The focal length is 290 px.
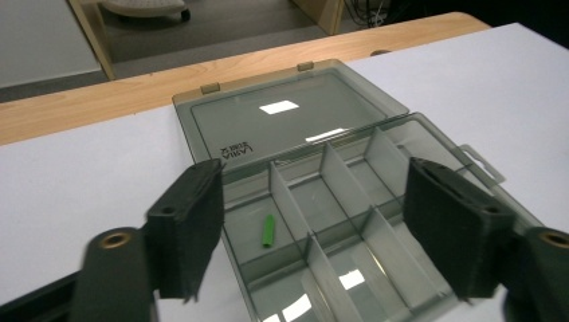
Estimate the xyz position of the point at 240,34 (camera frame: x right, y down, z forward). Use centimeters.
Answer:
(-22.6, -67.4, 154.7)

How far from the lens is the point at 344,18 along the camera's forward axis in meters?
1.704

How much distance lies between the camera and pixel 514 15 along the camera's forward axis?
2.572 feet

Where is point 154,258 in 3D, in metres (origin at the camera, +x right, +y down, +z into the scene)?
(-0.031, 0.023, 0.069)

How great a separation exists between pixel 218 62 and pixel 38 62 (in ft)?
3.684

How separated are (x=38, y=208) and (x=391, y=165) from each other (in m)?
0.283

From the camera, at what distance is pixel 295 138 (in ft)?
0.893

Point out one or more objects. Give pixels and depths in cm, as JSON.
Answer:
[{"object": "green peg", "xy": [269, 232], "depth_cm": 21.6}, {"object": "organiser box", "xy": [349, 222], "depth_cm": 19.0}]

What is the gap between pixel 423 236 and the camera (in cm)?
9.4

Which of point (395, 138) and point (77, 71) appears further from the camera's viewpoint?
point (77, 71)

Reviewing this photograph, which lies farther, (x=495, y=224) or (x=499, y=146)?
(x=499, y=146)

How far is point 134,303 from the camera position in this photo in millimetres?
48

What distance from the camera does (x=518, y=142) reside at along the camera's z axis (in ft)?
0.988

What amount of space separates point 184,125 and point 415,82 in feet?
0.909

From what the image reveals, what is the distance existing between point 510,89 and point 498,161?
5.53 inches

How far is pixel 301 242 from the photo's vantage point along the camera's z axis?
0.179m

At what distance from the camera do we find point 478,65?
0.390 meters

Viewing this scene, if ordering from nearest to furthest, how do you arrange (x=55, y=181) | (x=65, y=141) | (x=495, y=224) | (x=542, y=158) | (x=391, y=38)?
(x=495, y=224), (x=55, y=181), (x=65, y=141), (x=542, y=158), (x=391, y=38)
